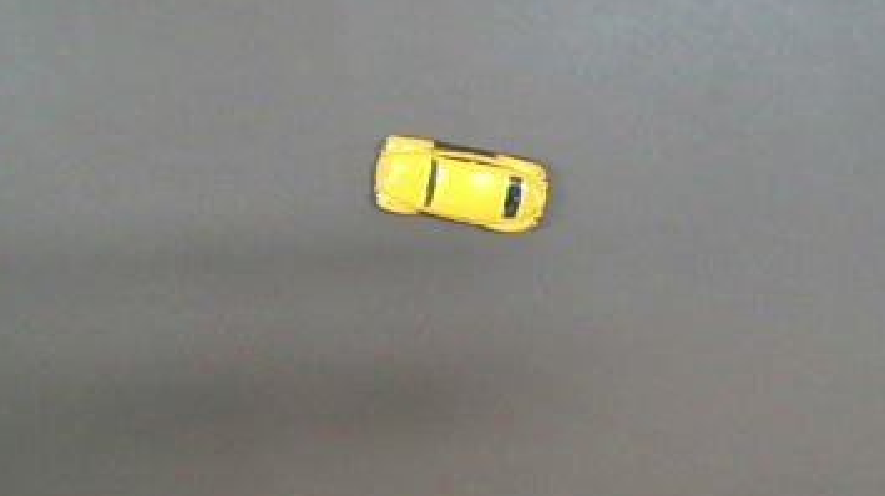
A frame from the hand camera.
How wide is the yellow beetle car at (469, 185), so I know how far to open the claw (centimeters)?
approximately 4.5 cm
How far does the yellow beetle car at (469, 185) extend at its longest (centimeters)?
approximately 10.2 cm
